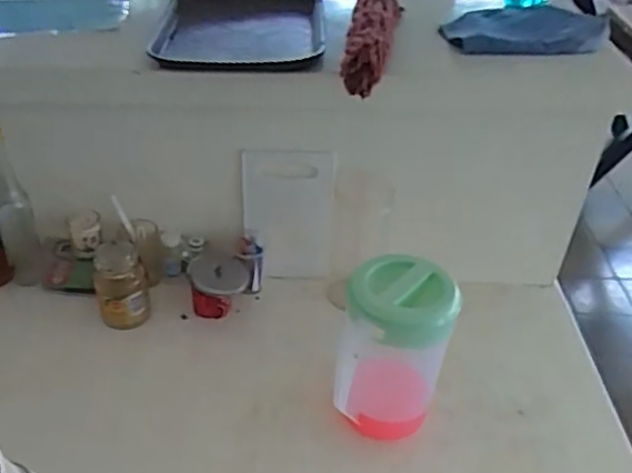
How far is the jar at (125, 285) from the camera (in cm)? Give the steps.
Endpoints: (113, 241), (127, 329)
Physical span ≈ 14.0 cm
Span in pixels = √((127 - 113)² + (329 - 241)²) = 89 px
Focal length ≈ 630 px
Distance = focal length × physical span / span in pixels = 630 × 14.0 / 89 = 99.1 cm
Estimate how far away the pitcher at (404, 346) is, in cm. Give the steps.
Endpoints: (417, 258), (360, 433)
Physical span ≈ 22.9 cm
Span in pixels = √((417 - 360)² + (433 - 258)²) = 184 px
Distance = focal length × physical span / span in pixels = 630 × 22.9 / 184 = 78.4 cm
